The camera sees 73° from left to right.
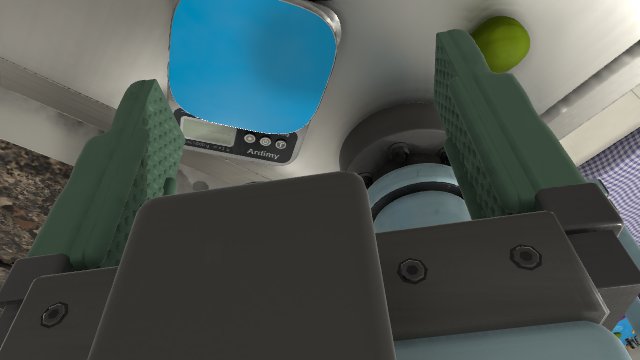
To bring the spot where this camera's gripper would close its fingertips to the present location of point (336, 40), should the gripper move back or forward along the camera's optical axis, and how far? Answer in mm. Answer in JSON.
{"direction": "forward", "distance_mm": 211}

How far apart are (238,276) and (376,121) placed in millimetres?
429

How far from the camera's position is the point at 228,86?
393 millimetres

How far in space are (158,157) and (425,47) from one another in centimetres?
34.5

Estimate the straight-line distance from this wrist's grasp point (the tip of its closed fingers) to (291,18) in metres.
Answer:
0.218

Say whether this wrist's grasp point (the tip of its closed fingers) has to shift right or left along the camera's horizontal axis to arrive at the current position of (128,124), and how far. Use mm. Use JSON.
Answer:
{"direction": "left", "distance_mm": 51}

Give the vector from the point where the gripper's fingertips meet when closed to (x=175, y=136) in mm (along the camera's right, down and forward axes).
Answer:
(-46, 16, 3)

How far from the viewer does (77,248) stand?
0.321 feet

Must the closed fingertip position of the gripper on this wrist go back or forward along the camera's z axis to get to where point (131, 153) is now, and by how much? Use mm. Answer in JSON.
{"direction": "back", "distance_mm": 34}

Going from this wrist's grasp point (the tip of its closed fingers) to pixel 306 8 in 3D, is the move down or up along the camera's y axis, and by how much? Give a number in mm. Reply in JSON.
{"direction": "up", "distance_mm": 105}

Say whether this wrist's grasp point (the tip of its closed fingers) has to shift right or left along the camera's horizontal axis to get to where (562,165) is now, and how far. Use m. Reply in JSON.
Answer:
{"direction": "right", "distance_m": 0.059}

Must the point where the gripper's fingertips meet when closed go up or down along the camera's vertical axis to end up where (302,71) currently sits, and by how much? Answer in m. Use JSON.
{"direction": "up", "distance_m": 0.064}

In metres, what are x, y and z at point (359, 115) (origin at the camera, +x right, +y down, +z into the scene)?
(0.044, -0.071, 0.479)

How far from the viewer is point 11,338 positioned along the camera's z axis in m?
0.072

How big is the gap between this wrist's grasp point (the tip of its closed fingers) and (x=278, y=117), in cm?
26.9

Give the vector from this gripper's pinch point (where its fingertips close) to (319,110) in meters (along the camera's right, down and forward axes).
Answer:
(0.007, -0.044, 0.317)

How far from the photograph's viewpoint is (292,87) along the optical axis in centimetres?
39.6

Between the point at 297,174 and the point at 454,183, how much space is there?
0.201m

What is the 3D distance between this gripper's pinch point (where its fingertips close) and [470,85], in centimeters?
6.1

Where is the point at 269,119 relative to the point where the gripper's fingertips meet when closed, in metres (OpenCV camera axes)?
(-0.042, -0.027, 0.267)
